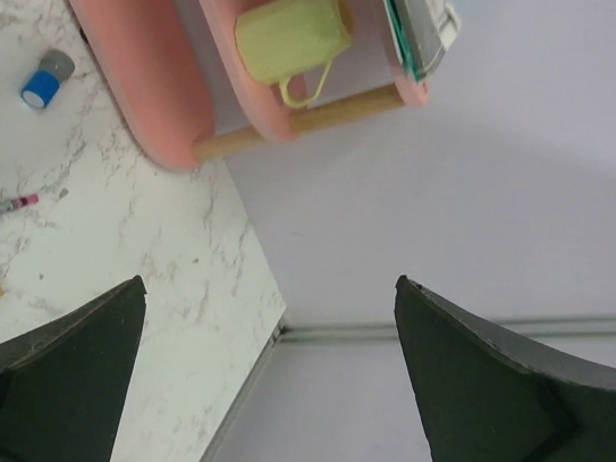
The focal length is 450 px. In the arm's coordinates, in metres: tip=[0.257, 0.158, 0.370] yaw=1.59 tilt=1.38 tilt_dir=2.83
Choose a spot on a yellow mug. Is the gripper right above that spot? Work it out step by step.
Yellow mug: pixel (294, 34)
Going straight down, the gripper lands: left of the image
Error right in the image ~ 0.203 m
Error up in the image ~ 0.307 m
Image right, in the arm's axes = (cos(yaw), sin(yaw)) = (cos(1.59), sin(1.59)) = (-0.019, 1.000)
Image up, in the arm's axes = (-sin(yaw), cos(yaw)) = (-1.000, -0.019)
Move = error right * image right + error up * image up = 0.203 * (-0.019, 1.000) + 0.307 * (-1.000, -0.019) = (-0.311, 0.197) m
Goal = tip + move = (0.257, 0.158) + (-0.311, 0.197) = (-0.054, 0.355) m
Distance to move = sqrt((-0.311)**2 + 0.197**2) = 0.368 m
Lined up (within 0.02 m)? 0.368 >= 0.02, so no
